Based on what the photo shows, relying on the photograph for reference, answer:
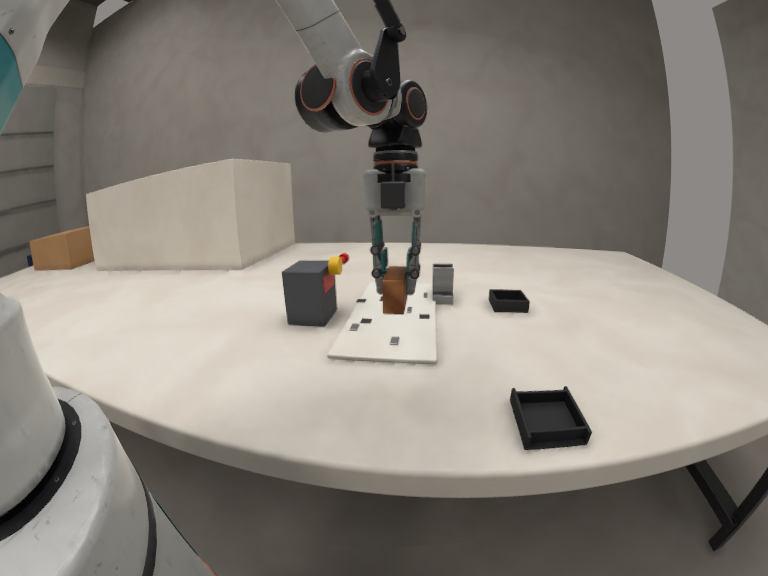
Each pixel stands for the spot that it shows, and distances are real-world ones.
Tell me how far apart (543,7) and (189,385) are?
12.746 feet

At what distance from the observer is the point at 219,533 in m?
0.869

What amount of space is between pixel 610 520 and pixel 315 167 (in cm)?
334.3

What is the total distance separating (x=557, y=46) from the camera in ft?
7.455

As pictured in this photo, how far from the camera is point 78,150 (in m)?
3.170

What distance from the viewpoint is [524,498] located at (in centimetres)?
103.1

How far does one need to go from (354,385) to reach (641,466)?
0.495m

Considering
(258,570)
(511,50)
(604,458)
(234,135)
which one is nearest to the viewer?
(604,458)

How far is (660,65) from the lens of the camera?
6.777 feet

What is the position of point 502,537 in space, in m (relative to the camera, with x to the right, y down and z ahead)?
(0.417, 0.879, 0.877)

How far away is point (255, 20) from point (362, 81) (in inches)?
146.42

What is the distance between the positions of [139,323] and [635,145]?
3.981 meters

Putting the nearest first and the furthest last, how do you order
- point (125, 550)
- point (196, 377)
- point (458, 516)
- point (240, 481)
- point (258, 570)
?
point (125, 550), point (196, 377), point (258, 570), point (458, 516), point (240, 481)

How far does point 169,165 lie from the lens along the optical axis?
3157mm

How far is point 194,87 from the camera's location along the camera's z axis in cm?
283.3

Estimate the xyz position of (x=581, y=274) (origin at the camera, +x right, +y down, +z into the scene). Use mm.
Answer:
(826, -56, 1210)

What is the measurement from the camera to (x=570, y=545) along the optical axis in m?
0.777

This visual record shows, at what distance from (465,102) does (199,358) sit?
115.64 inches

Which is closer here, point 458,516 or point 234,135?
point 458,516

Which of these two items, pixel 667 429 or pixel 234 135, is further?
pixel 234 135

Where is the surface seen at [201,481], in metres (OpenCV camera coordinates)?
(-0.784, 0.831, 1.096)

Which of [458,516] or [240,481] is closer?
[458,516]

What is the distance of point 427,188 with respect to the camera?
2.915m
